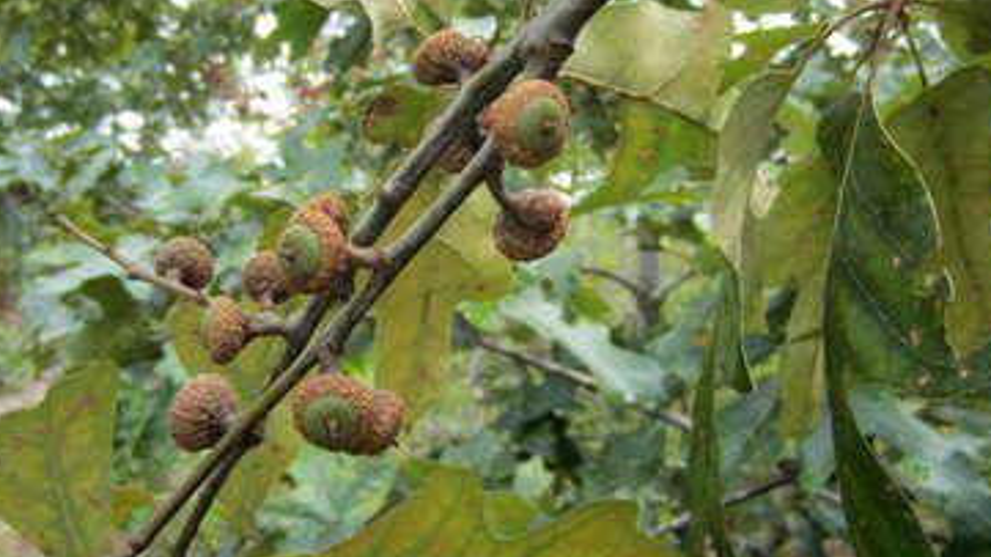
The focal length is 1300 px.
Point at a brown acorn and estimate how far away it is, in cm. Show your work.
Pixel: (528, 122)
Edge pixels: (509, 160), (550, 83)
Apparent size = √((550 − 509)² + (160 − 83)²) = 87 px
True size ≈ 1.6 cm
Depth = focal length × true size ÷ apparent size = 1300 × 1.6 ÷ 87 = 23.9 cm
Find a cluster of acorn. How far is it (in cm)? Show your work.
Pixel: (330, 256)
Edge pixels: (177, 443), (550, 86)
Apparent size = √((550 − 177)² + (443 − 86)²) = 516 px
True size ≈ 9.8 cm
Depth = focal length × true size ÷ apparent size = 1300 × 9.8 ÷ 516 = 24.7 cm
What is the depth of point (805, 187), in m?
0.348
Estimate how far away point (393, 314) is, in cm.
32.7
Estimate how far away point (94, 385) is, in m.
0.312
